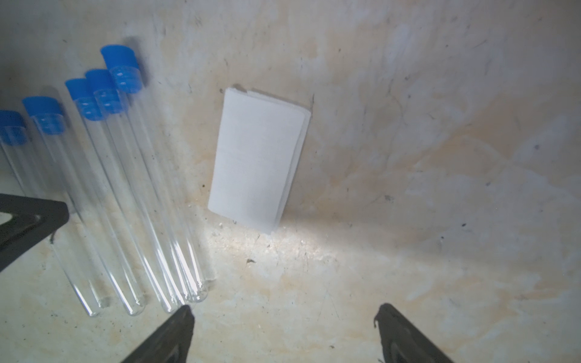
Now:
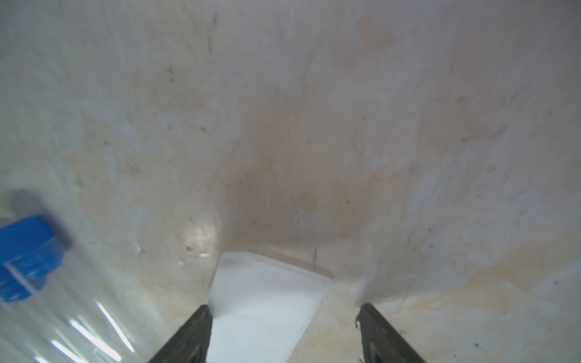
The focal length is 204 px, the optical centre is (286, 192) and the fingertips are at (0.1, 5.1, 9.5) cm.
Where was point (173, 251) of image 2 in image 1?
[210, 92]
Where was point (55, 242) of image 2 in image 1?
[139, 73]
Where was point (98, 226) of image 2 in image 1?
[167, 68]
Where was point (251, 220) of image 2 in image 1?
[267, 65]
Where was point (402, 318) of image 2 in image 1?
[386, 178]
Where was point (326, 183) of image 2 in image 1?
[324, 32]
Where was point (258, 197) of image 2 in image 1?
[275, 44]
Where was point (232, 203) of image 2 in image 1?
[256, 50]
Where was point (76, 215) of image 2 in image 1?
[156, 58]
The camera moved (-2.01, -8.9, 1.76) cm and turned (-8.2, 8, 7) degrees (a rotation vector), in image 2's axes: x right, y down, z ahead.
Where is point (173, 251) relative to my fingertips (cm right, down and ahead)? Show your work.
Same point in image 1: (210, 92)
Lens distortion: small
Without the rotation = (210, 92) rotated by (8.2, -8, -7) degrees = (151, 57)
Disparity in y = 57 - 251 = -194 px
Pixels from centre = 57 - 192 = -135 px
Depth = (focal length · move down - pixels from centre · move ahead) / disparity = (204 · (-8.9) - (-135) · 1.76) / (-194) = (-1815.6 - (-237.6)) / (-194) = -1578 / (-194) = 8.1 cm
Right of the camera ≈ -4.5 cm
Down from the camera ≈ 2.2 cm
Offset = (right, down, depth) - fingertips = (-4.5, 2.2, 8.1) - (0.1, 5.1, 9.5) = (-4.6, -2.9, -1.4) cm
Would closing now pinch that exact spot? no
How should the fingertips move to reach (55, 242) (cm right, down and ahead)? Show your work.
Same point in image 1: (139, 73)
Lens distortion: small
Without the rotation = (139, 73) rotated by (8.2, -8, -7) degrees = (51, 36)
Disparity in y = 36 - 242 = -206 px
Pixels from centre = 36 - 192 = -156 px
Depth = (focal length · move down - pixels from centre · move ahead) / disparity = (204 · (-8.9) - (-156) · 1.76) / (-206) = (-1815.6 - (-274.56)) / (-206) = -1541.04 / (-206) = 7.5 cm
Right of the camera = (x - centre x) · depth / focal length = (55 - 286) · 7.5 / 204 = -8.5 cm
Down from the camera = (y - centre y) · depth / focal length = (242 - 192) · 7.5 / 204 = 1.8 cm
Offset = (right, down, depth) - fingertips = (-8.5, 1.8, 7.5) - (0.1, 5.1, 9.5) = (-8.6, -3.3, -2.0) cm
Would closing now pinch that exact spot? no
